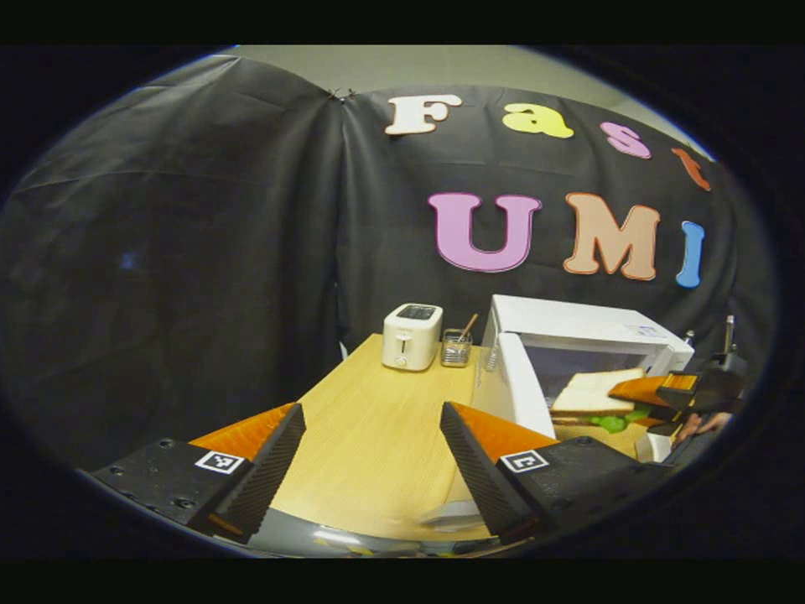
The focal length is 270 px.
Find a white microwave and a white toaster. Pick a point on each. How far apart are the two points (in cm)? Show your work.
White microwave: at (551, 341), depth ≈ 32.5 cm
White toaster: at (409, 334), depth ≈ 60.4 cm
Gap across the image ≈ 17.6 cm
Depth gap = 60.4 − 32.5 = 27.9 cm
Total distance = √(gap across the image² + depth gap²) = √(17.6² + 27.9²) = 33.0 cm
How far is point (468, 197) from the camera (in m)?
0.666
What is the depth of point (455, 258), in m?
0.734
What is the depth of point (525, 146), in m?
0.547
